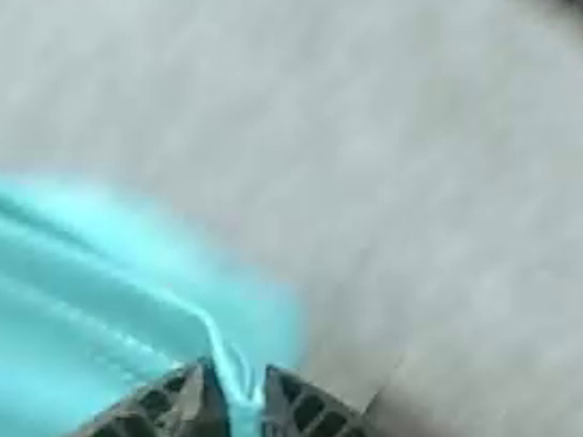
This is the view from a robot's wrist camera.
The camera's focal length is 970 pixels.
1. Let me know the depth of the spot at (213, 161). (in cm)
33.4 centimeters.
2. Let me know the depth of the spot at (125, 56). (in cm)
33.4 centimeters.
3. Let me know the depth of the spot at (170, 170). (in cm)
32.9 centimeters.
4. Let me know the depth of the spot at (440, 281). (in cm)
34.6 centimeters.
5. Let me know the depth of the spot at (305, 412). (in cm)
12.3 centimeters.
